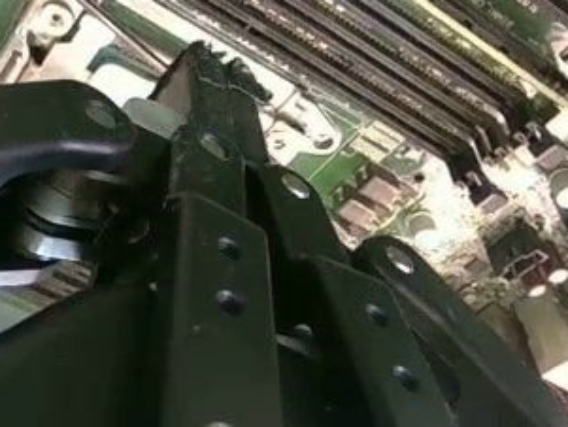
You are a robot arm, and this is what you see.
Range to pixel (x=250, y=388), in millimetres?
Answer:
Approximately 74 millimetres
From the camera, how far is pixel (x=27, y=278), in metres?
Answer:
Approximately 0.104 metres
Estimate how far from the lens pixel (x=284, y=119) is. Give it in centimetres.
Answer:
Approximately 20.6 centimetres
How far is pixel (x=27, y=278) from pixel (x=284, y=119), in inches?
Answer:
Approximately 4.5 inches
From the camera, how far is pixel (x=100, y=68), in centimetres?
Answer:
Approximately 18.4 centimetres
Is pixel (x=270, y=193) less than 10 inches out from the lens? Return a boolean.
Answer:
True
